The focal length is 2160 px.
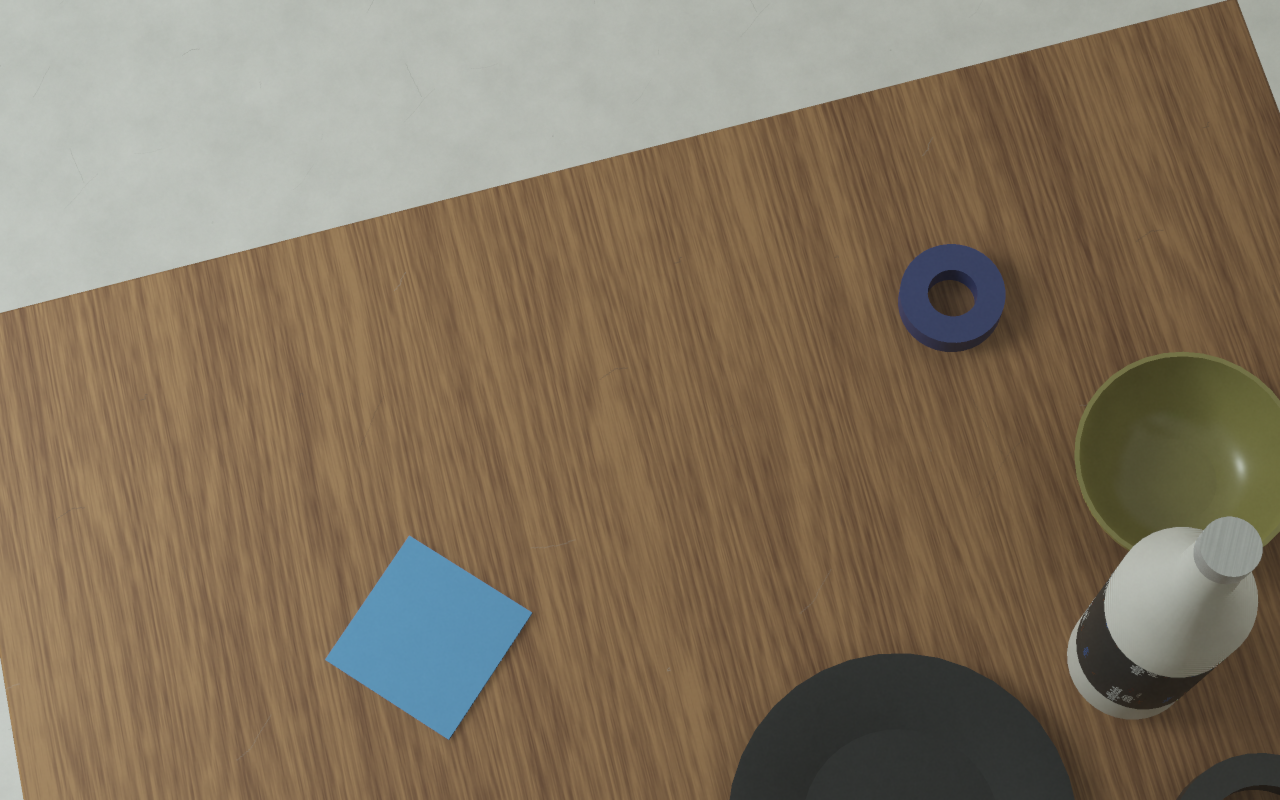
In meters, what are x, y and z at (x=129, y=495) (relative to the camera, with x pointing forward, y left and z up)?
(1.399, 0.331, -0.062)

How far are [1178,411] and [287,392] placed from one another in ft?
1.885

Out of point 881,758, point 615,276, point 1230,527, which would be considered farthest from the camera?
point 615,276

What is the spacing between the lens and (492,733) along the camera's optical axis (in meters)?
1.341

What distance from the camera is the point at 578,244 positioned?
143.4 cm

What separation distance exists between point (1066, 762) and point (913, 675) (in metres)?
0.107

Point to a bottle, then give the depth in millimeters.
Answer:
[1166, 617], 1123 millimeters

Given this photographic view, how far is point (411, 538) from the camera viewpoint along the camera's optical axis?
1378 mm

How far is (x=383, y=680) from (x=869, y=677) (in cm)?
30.3

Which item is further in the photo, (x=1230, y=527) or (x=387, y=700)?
(x=387, y=700)

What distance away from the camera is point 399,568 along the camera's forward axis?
1.372 metres

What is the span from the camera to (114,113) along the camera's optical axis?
232.3 cm

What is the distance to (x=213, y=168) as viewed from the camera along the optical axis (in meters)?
2.298

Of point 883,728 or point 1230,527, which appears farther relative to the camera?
point 883,728

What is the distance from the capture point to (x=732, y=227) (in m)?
1.432

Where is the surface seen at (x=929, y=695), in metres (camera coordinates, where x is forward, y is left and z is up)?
(1.322, -0.178, -0.181)

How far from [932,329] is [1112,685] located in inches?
10.34

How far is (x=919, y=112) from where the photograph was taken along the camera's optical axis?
1.449 meters
